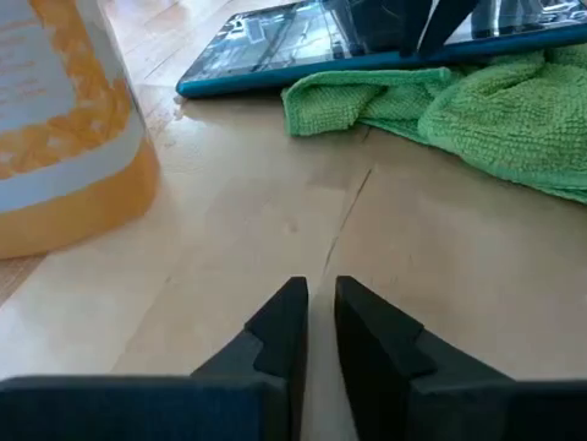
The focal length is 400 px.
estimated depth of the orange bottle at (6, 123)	11 centimeters
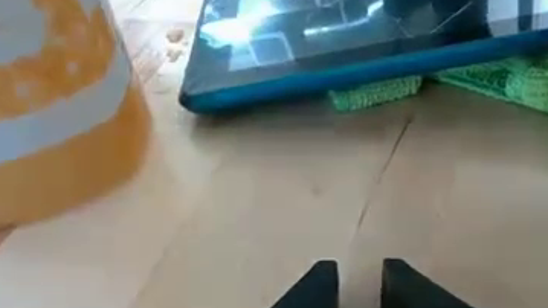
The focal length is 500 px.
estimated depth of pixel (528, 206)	13 centimeters
